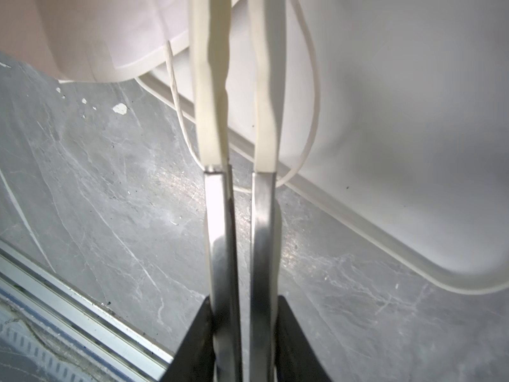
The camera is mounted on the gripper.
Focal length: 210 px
Operator: in gripper-cam coordinates, is the white tray near column 420, row 132 an up move or a down move? Reply in plain English.
Robot: In the picture, up.
Operator: from the fingertips, is the aluminium rail near column 23, row 281 under 20 cm away
Write 1 for yes and 0 for no.
Robot: 0
Operator: Is the gripper going to be short of the white tray near column 420, row 132 even after moving 5.9 cm in the direction it points? Write 1 for yes and 0 for no.
Robot: 1
Operator: left or right of the jaws: the white tray near column 420, row 132
Reply in plain English.
Robot: The answer is right.
